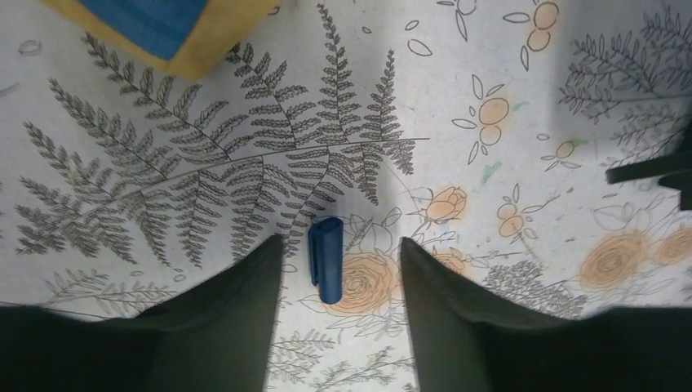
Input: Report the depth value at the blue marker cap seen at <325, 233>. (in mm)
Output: From where the picture was taken, the blue marker cap seen at <325, 233> is about 140 mm away.
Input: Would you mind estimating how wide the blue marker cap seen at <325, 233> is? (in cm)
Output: Edge to edge, the blue marker cap seen at <325, 233> spans 1.5 cm.
